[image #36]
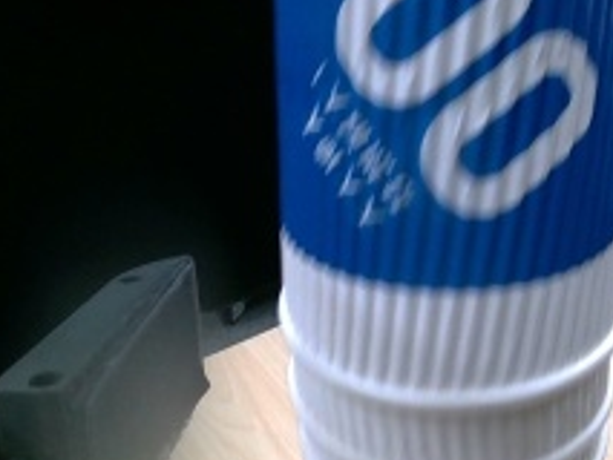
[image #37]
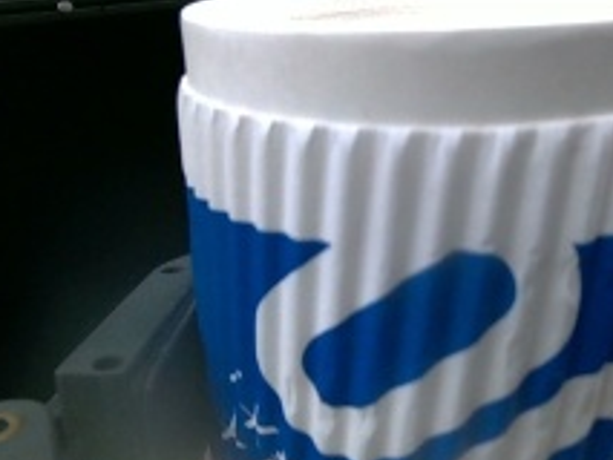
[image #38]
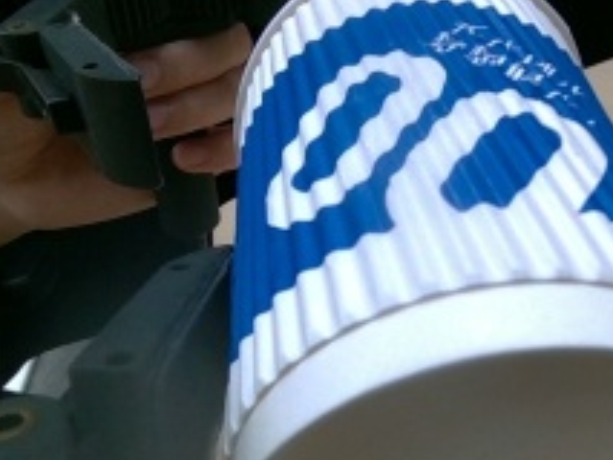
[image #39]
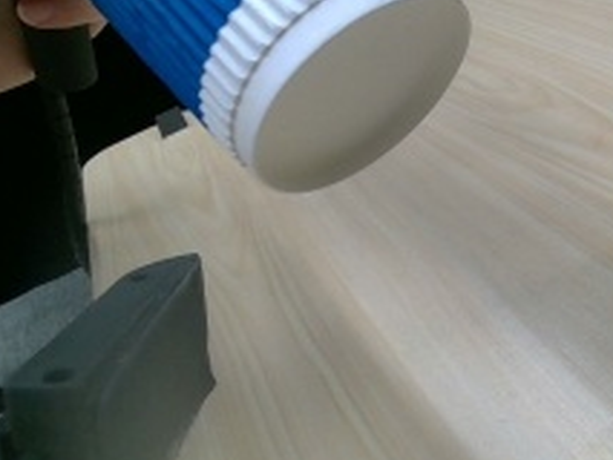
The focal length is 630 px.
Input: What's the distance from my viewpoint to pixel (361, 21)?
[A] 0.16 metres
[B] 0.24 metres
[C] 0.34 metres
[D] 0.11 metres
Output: [D]
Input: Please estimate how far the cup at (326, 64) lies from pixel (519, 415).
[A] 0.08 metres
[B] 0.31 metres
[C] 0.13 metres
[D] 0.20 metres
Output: [C]
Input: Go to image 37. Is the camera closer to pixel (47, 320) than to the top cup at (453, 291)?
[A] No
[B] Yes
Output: [A]
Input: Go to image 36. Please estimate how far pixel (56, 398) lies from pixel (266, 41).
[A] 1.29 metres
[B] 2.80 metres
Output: [A]
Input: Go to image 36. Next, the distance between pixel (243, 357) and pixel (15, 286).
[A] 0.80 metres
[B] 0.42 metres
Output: [A]
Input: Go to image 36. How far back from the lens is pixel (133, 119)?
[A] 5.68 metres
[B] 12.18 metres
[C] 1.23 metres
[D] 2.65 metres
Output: [C]
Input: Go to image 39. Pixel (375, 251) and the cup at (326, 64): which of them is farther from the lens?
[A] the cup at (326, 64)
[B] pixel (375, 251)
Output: [B]
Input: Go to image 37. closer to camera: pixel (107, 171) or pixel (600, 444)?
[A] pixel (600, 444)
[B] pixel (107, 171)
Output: [A]
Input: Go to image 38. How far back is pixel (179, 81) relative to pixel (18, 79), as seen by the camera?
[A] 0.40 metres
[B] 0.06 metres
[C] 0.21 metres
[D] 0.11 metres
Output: [B]
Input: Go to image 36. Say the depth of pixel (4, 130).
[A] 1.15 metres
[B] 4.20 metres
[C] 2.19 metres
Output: [A]
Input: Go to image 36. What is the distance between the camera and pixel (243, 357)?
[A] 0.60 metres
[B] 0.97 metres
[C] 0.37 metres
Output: [A]
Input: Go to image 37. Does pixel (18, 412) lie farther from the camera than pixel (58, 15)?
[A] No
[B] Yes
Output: [A]
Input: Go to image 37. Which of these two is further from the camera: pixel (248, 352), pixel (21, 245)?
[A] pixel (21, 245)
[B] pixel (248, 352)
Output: [A]
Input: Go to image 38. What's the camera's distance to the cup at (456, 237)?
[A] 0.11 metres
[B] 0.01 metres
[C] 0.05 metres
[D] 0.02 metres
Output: [C]
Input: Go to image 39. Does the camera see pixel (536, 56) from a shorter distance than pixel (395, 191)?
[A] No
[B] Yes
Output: [A]
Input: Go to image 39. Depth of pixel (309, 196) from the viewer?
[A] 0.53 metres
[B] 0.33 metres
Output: [B]
